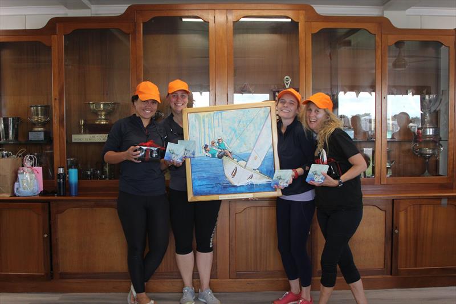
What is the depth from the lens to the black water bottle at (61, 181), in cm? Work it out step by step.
Opposite edges: (61, 166), (61, 195)
Physical span across the line of sight ~ 24.0 cm
Apparent span = 195 - 166 = 29 px
Focal length ~ 370 px
Distance = focal length * physical span / apparent span = 370 * 24.0 / 29 = 306.2 cm
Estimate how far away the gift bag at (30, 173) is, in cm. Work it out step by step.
Opposite edges: (28, 154), (28, 196)
Physical span across the line of sight ~ 34.4 cm
Apparent span = 196 - 154 = 42 px
Distance = focal length * physical span / apparent span = 370 * 34.4 / 42 = 303.0 cm
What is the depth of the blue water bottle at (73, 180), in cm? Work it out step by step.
Opposite edges: (72, 168), (73, 196)
Physical span across the line of sight ~ 23.1 cm
Apparent span = sqrt((73 - 72)**2 + (196 - 168)**2) = 28 px
Distance = focal length * physical span / apparent span = 370 * 23.1 / 28 = 305.2 cm
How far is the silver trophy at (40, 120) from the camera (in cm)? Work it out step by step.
Opposite edges: (39, 104), (39, 141)
Physical span across the line of sight ~ 33.4 cm
Apparent span = 141 - 104 = 37 px
Distance = focal length * physical span / apparent span = 370 * 33.4 / 37 = 334.0 cm
